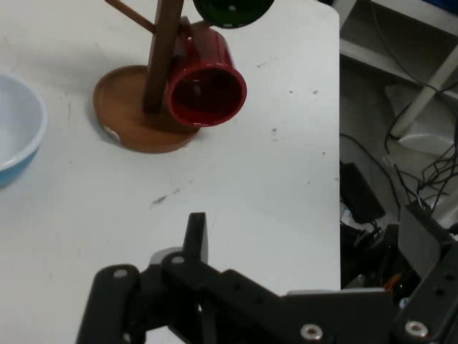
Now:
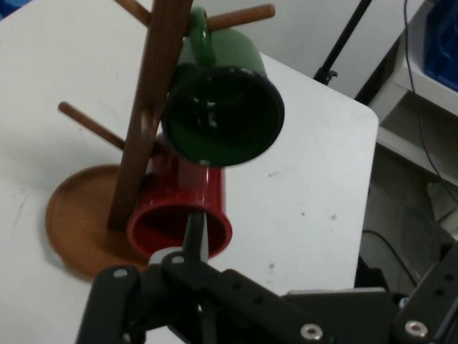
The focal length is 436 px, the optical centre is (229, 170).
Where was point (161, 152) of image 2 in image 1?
[185, 31]
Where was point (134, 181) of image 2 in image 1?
[165, 60]
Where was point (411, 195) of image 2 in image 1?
[372, 100]
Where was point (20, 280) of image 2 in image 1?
[87, 156]
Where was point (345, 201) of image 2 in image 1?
[322, 79]
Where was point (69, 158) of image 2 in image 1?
[95, 66]
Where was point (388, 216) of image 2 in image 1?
[355, 119]
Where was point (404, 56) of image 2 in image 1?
out of view
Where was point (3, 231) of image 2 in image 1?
[62, 123]
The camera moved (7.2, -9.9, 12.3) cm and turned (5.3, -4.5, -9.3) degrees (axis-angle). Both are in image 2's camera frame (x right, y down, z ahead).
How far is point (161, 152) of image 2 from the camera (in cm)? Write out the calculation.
Match in image 1: (185, 31)
Lens distortion: small
Corrected for the turn = (185, 31) rotated by (-5.3, 4.5, 9.3) degrees = (239, 72)
Shift in y = 72 − 152 = -80 px
Pixels from centre = 72 − 170 = -98 px
Depth = (focal length × move down − pixels from centre × move ahead) / shift = (436 × (-9.9) − (-98) × 12.3) / (-80) = (-4316.4 − (-1205.4)) / (-80) = -3111 / (-80) = 38.9 cm
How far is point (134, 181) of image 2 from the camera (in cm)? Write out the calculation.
Match in image 1: (165, 60)
Lens distortion: small
Corrected for the turn = (165, 60) rotated by (-5.3, 4.5, 9.3) degrees = (215, 97)
Shift in y = 97 − 181 = -84 px
Pixels from centre = 97 − 170 = -73 px
Depth = (focal length × move down − pixels from centre × move ahead) / shift = (436 × (-9.9) − (-73) × 12.3) / (-84) = (-4316.4 − (-897.9)) / (-84) = -3418.5 / (-84) = 40.7 cm
